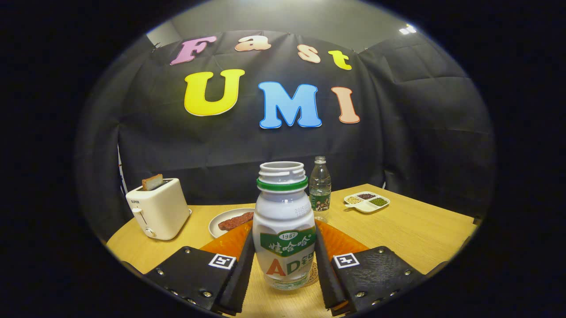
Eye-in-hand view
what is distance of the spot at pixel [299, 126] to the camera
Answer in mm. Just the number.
702
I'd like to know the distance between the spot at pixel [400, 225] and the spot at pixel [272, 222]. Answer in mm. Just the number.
359
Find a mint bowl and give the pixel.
Mint bowl not found.
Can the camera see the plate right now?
Yep.
